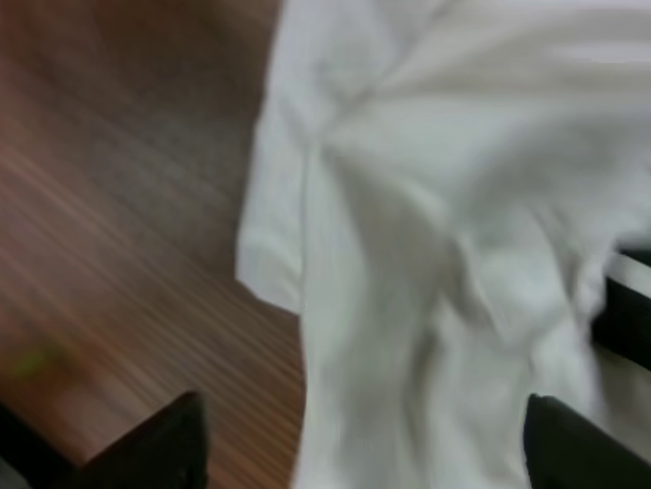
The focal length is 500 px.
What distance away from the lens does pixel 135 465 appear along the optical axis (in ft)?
0.228

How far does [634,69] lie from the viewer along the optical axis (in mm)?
141

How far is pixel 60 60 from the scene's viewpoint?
25.7cm

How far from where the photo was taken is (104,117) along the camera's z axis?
0.837 feet

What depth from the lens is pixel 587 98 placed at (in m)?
0.148

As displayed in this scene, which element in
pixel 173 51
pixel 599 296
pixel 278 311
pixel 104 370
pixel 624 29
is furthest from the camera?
pixel 104 370

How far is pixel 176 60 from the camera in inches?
8.82

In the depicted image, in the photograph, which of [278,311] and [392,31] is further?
[278,311]

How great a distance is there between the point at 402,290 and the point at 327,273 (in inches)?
1.20

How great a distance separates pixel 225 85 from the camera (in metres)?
0.217

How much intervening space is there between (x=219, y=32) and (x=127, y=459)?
0.183 metres

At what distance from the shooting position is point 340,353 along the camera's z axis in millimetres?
202

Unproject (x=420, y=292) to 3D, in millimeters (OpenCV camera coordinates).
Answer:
(37, 18, 191)

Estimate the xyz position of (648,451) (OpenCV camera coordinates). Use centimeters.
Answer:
(11.2, 7.2, 16.2)

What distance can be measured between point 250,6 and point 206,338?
0.167 metres

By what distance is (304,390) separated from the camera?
10.03 inches

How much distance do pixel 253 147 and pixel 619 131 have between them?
0.144 m

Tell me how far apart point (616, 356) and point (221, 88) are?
191 millimetres

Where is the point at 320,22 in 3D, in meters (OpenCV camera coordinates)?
(-0.001, -0.083, 0.186)

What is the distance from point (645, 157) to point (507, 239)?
2.03 inches

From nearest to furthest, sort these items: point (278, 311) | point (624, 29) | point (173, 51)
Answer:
point (624, 29), point (173, 51), point (278, 311)

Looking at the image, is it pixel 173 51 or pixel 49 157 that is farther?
pixel 49 157

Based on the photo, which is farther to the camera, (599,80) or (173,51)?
(173,51)
